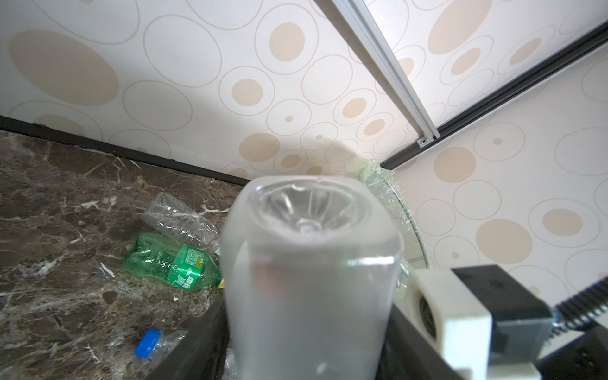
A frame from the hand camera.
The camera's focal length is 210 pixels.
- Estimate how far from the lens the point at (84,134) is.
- 377 mm
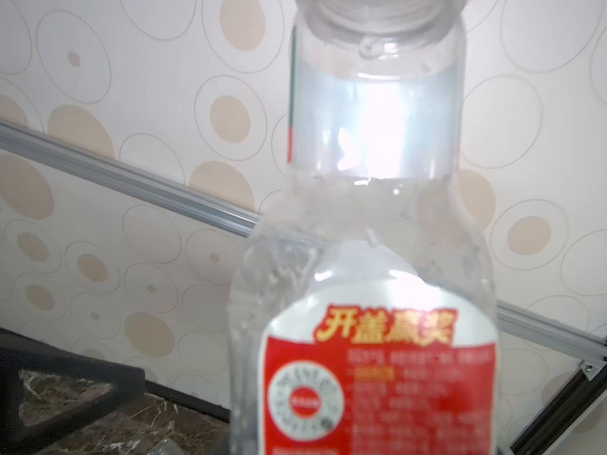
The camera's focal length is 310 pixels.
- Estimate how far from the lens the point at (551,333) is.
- 396 mm
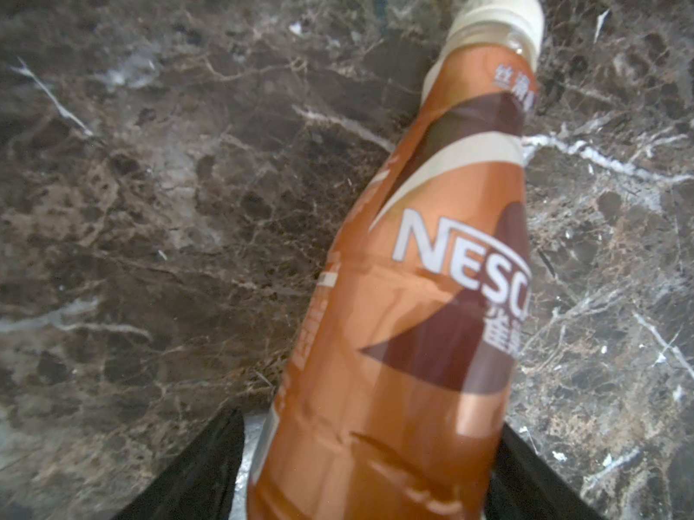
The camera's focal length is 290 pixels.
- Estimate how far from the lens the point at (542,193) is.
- 136 mm
